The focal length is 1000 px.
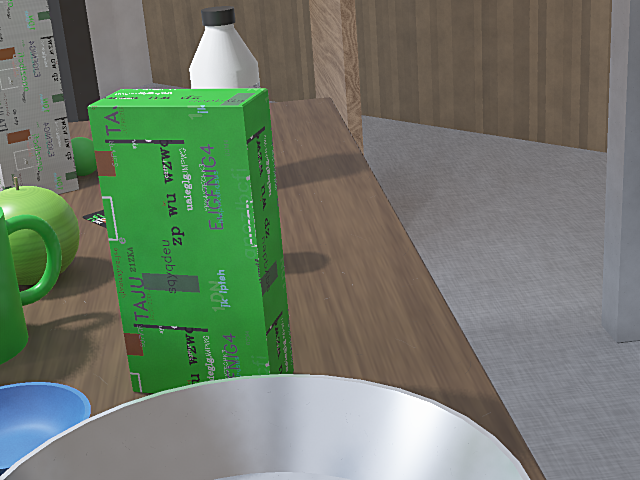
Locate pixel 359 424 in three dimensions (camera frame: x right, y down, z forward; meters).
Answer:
(0.020, 0.092, 0.496)

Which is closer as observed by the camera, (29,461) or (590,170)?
(29,461)

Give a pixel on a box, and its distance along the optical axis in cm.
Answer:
(193, 233), 54.6 cm

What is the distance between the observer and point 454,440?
462 millimetres

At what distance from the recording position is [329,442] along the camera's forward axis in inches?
19.70

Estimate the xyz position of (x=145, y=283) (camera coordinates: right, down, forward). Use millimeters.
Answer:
(-99, 25, 567)

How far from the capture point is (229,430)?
1.663 ft

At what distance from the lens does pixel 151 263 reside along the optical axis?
0.561 m

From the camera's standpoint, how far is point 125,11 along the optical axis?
13.910 feet

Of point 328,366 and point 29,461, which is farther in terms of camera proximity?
point 328,366

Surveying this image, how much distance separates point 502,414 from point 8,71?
591 mm

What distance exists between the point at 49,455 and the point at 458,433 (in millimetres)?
190

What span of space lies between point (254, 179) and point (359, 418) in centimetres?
13.7

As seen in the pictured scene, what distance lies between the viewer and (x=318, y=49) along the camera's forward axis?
2608mm

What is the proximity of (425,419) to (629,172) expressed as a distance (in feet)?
4.526

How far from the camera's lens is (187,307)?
565mm

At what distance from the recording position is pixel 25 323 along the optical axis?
0.677 meters
